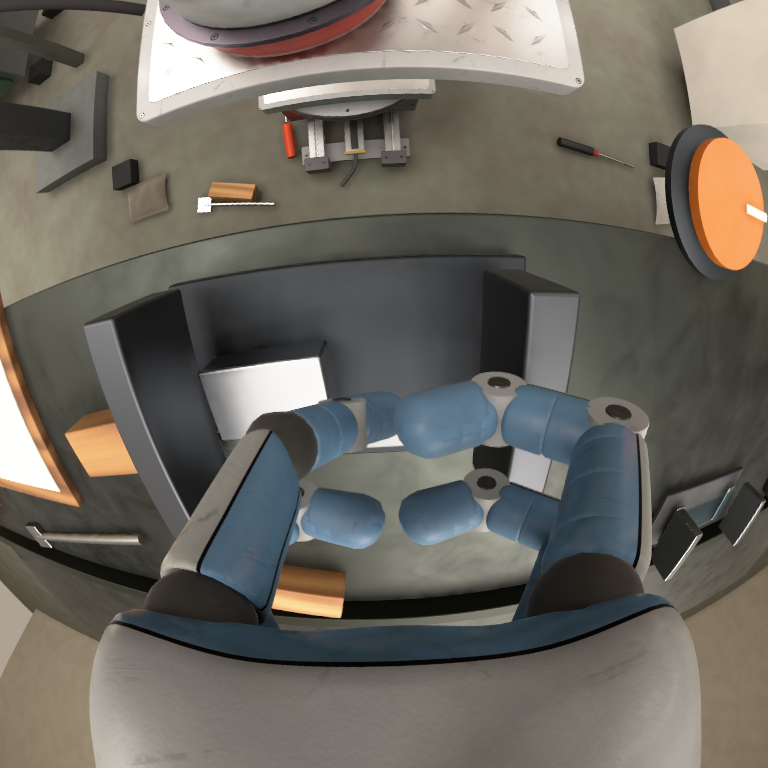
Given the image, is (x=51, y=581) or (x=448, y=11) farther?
(x=51, y=581)

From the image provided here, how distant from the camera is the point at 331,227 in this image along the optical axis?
7.59 inches

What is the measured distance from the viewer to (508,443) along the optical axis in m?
0.090

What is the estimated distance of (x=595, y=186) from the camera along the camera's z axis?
885 mm

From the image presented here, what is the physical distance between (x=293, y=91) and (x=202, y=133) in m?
0.468

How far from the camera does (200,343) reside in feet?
0.659

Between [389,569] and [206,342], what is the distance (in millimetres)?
284

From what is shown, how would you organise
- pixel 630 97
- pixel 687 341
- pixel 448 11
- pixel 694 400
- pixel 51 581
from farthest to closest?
pixel 630 97 → pixel 51 581 → pixel 694 400 → pixel 687 341 → pixel 448 11

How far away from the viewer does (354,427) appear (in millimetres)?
105

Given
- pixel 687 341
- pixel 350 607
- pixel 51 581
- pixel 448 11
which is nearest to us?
pixel 448 11

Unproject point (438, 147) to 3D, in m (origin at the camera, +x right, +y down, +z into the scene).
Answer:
(0.161, -0.701, 0.858)

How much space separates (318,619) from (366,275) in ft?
1.230

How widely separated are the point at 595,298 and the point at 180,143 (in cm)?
124.1

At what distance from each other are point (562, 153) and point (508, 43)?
98.1 cm

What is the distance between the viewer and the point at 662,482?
0.973ft

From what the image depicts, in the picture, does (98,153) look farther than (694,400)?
Yes

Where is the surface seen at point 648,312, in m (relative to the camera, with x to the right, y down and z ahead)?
(0.208, -0.056, 0.214)

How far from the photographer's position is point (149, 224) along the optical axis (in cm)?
91.8

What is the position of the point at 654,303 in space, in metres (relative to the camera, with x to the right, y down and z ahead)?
(0.213, -0.063, 0.211)

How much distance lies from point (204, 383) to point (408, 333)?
123 mm

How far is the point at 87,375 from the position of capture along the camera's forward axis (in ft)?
0.757

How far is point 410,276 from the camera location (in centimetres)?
18.7

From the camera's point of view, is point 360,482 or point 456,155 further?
point 456,155
